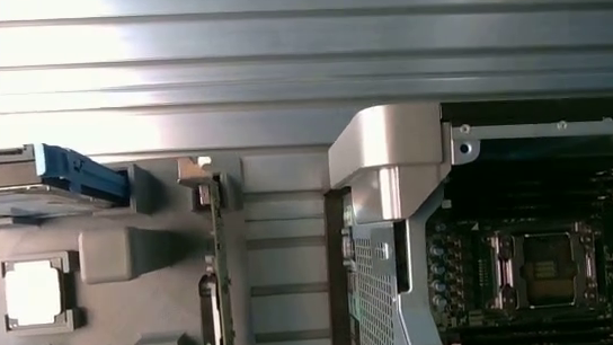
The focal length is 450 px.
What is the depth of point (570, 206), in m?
0.367
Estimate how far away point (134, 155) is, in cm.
38.1
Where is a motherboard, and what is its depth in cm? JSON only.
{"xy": [534, 240], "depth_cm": 36.5}
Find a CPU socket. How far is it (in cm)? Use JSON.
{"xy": [544, 265], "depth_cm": 36.4}
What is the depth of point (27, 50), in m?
0.382
